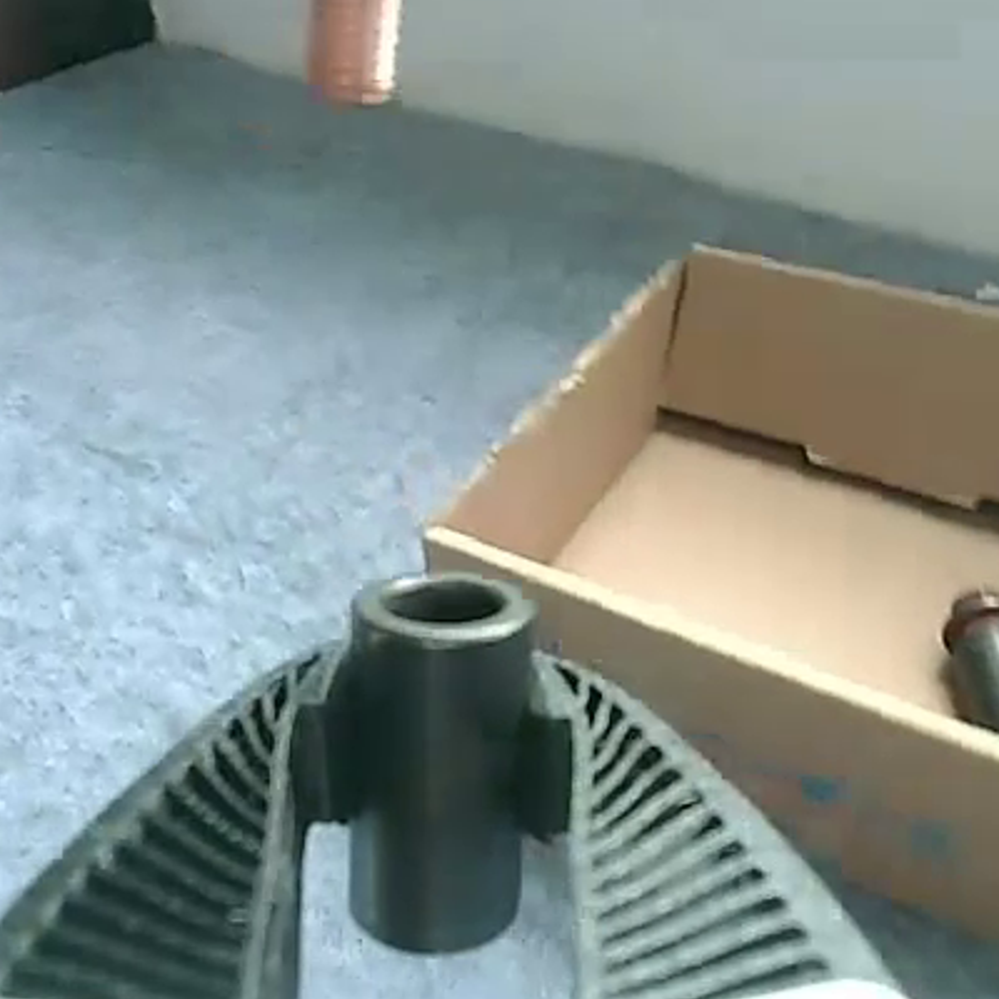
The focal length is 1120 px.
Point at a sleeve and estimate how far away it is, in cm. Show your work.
Pixel: (435, 787)
Opposite edges: (430, 575), (430, 952)
Size in the image = 952 − 575 = 377 px
True size ≈ 3.8 cm
Distance from the camera = focal length × true size / size in the image = 1120 × 3.8 / 377 = 11.3 cm
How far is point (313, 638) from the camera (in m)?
0.295
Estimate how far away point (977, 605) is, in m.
0.268
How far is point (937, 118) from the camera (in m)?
0.445
